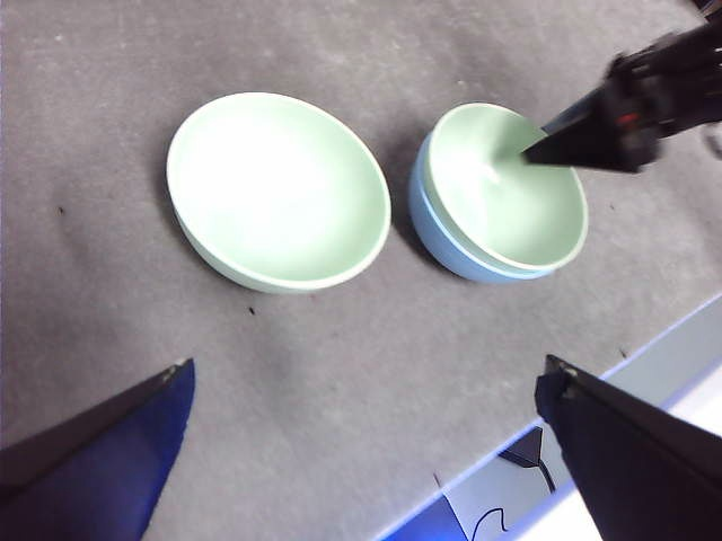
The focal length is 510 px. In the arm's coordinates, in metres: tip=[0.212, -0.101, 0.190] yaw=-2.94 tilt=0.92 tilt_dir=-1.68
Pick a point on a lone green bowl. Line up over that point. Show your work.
Lone green bowl: at (276, 186)
Spot straight below the gripper: (245, 469)
Offset right in the image: about -0.002 m
Offset up in the image: about 0.184 m
Image right, in the arm's axes = (cos(yaw), sin(yaw)) = (cos(-2.94), sin(-2.94)) = (-0.980, -0.200)
Image up, in the arm's axes = (-sin(yaw), cos(yaw)) = (0.200, -0.980)
Move = offset right * image right + offset up * image up = -0.002 * (-0.980, -0.200) + 0.184 * (0.200, -0.980) = (0.039, -0.180) m
Target = tip + move = (0.212, -0.101) + (0.039, -0.180) = (0.251, -0.281) m
Length of the move = sqrt(0.039^2 + (-0.180)^2) = 0.184 m
Lined up already (within 0.02 m)? 0.184 >= 0.02, so no
